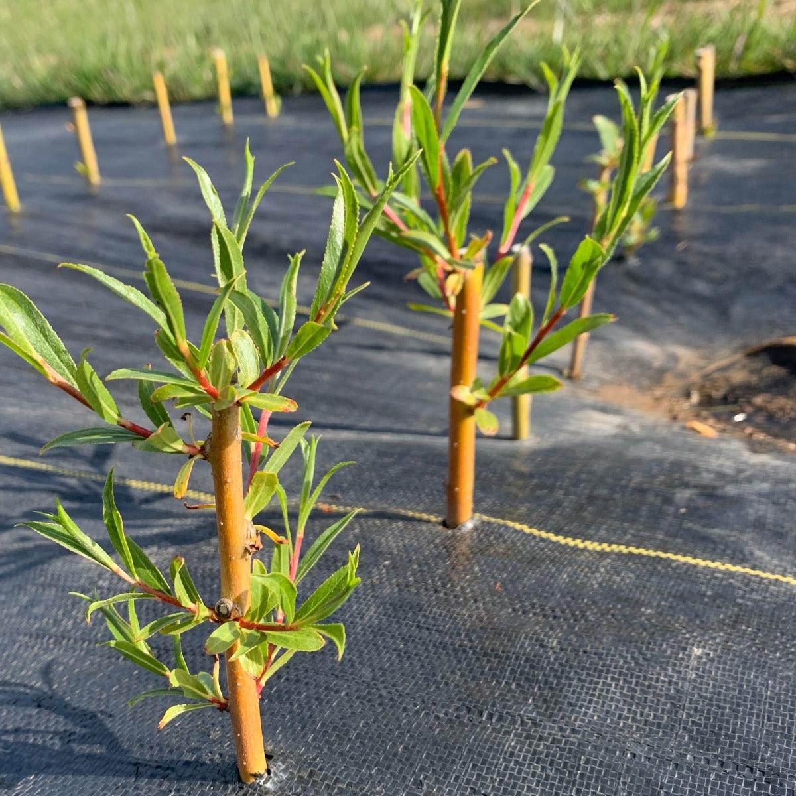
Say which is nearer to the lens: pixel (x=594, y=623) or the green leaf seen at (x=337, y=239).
green leaf seen at (x=337, y=239)

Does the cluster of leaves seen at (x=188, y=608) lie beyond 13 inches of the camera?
Yep.

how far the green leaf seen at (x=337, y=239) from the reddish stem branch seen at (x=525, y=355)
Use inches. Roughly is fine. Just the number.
12

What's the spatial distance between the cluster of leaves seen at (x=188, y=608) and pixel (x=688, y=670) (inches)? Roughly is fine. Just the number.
12

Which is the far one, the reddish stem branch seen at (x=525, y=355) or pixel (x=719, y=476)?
pixel (x=719, y=476)

